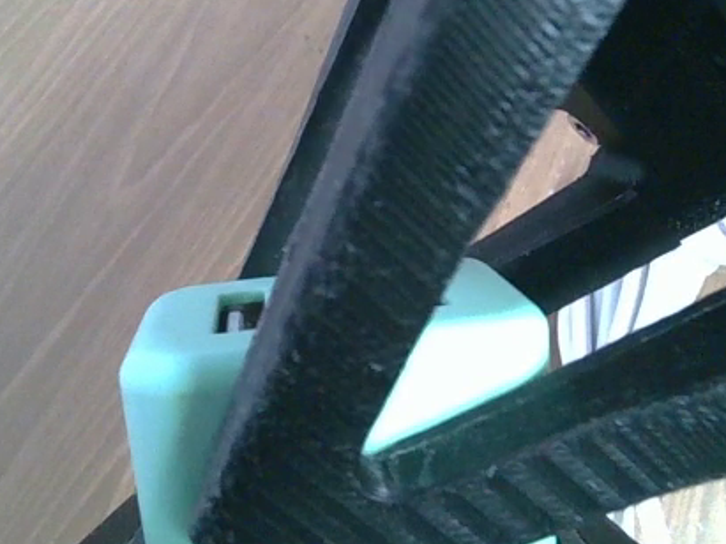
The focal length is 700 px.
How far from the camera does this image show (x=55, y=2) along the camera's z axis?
35.1 centimetres

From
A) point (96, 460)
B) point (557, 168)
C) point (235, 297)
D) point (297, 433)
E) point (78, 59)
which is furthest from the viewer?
point (78, 59)

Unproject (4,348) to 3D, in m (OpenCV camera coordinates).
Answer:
(-0.147, 0.032, 0.281)

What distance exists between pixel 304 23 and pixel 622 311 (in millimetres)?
199

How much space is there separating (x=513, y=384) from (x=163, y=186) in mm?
267

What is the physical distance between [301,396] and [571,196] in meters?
0.07

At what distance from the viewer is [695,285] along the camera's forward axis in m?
0.27

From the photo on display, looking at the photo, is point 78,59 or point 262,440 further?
point 78,59

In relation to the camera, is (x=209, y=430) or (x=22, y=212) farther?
(x=22, y=212)

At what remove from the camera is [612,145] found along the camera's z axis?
0.10m

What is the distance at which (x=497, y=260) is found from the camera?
0.10 meters

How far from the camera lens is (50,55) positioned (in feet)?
1.11

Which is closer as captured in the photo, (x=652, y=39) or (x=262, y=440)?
(x=262, y=440)

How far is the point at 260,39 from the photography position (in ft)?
1.09

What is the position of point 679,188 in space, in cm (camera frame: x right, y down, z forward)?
(4.3, -1.1, 9.5)

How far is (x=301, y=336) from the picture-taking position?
1.88 inches

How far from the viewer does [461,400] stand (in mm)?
63

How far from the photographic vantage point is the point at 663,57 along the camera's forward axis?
0.291 feet

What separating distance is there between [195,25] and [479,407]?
322 mm

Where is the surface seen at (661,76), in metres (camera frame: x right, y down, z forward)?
(0.039, -0.025, 0.090)

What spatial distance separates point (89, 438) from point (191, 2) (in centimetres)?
21.6

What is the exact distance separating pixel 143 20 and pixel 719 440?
1.150 feet

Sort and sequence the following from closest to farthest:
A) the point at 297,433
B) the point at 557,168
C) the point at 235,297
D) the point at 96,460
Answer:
the point at 297,433, the point at 235,297, the point at 96,460, the point at 557,168
